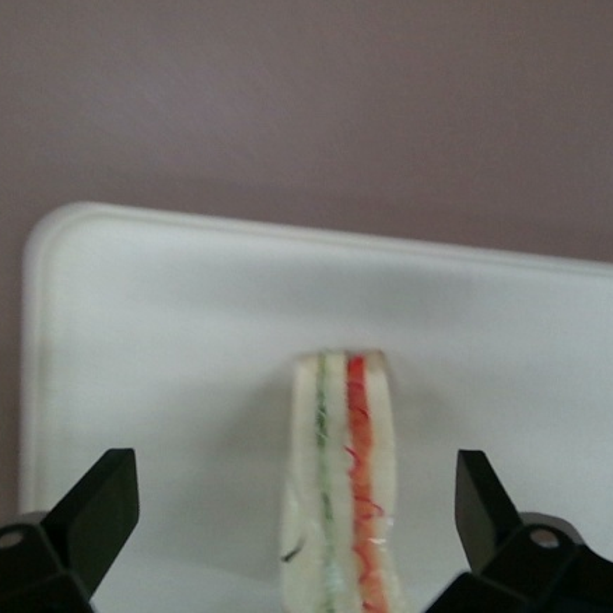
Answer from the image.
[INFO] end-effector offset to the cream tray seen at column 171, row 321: Left 78 millimeters; up 11 millimeters; forward 132 millimeters.
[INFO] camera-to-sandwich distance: 293 millimeters.
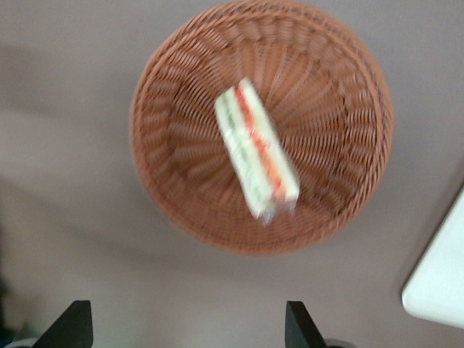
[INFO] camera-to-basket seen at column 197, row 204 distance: 455 millimeters.
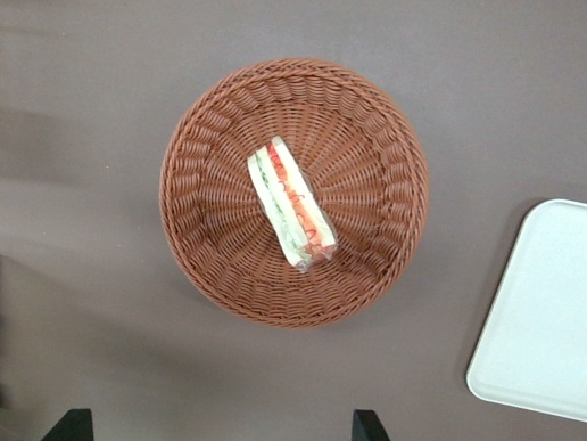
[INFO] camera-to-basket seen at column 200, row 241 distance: 543 millimeters.
